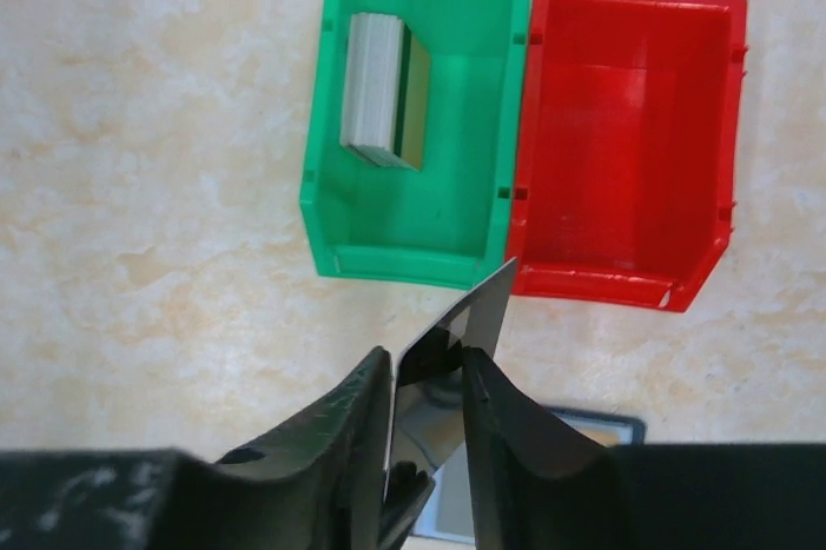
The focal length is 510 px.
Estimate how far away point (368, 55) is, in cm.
31.5
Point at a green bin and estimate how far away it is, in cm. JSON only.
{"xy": [317, 177], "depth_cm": 29.1}
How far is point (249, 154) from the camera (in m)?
0.375
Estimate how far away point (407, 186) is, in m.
0.365
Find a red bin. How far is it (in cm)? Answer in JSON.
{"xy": [626, 141], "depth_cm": 35.8}
